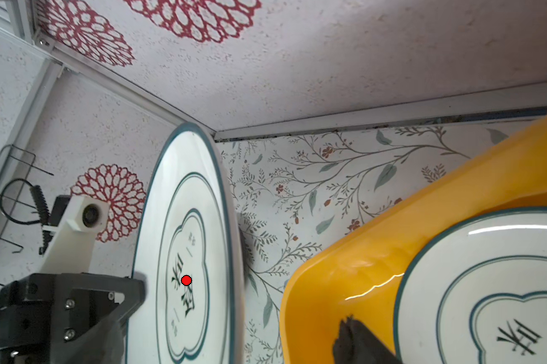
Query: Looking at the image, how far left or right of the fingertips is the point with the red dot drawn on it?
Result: Left by 2.9 centimeters.
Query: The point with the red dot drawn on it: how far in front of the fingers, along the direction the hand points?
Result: 7.3 centimeters.
